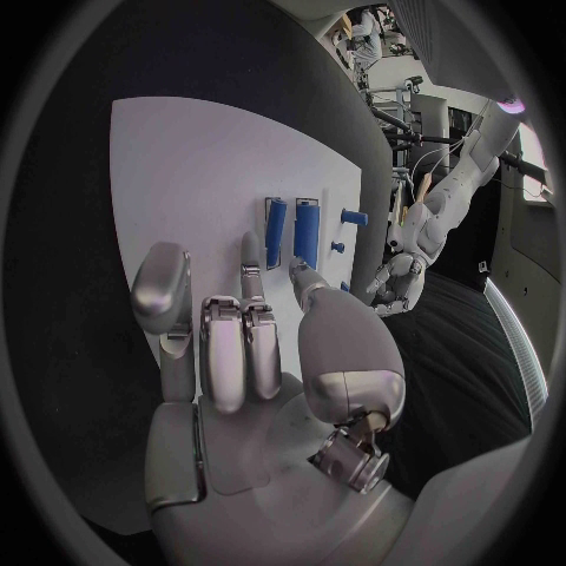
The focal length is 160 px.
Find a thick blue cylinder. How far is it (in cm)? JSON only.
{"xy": [307, 223], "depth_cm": 15.4}
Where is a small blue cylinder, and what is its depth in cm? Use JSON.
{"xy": [276, 221], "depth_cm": 13.5}
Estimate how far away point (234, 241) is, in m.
0.14
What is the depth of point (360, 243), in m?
0.37
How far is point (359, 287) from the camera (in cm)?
44.7
